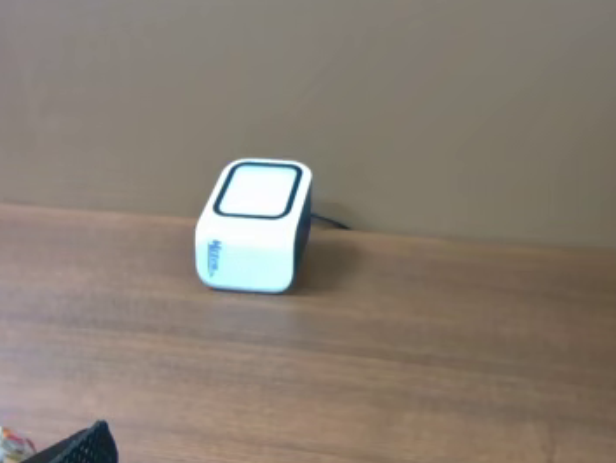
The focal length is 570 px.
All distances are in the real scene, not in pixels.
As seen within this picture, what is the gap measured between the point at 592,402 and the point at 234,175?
0.37 m

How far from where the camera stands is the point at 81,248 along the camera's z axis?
61.5 cm

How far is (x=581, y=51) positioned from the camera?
0.51 m

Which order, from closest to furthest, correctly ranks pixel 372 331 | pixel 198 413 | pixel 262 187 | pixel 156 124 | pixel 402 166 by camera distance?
1. pixel 198 413
2. pixel 372 331
3. pixel 262 187
4. pixel 402 166
5. pixel 156 124

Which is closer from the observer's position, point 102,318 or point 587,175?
point 102,318

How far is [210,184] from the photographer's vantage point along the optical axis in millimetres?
661

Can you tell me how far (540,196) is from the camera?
571 millimetres

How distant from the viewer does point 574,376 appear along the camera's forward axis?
393 millimetres

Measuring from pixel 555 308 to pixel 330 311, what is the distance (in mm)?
200

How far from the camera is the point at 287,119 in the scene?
607 mm

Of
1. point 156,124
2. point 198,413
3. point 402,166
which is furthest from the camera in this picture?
point 156,124

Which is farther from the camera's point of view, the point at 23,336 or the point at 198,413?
the point at 23,336

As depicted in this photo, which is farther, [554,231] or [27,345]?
[554,231]

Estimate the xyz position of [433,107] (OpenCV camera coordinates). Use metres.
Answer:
(0.128, -0.125, 0.564)

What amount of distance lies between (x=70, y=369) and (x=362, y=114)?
1.151 feet

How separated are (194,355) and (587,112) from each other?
1.392ft

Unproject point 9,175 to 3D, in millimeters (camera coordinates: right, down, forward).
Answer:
(-345, -65, 721)

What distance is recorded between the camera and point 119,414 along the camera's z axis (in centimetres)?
38.1

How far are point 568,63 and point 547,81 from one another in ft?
0.08

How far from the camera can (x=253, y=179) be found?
21.94 inches

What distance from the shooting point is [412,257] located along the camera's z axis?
57.5 centimetres

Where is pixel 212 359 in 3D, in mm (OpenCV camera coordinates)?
(-69, 95, 432)
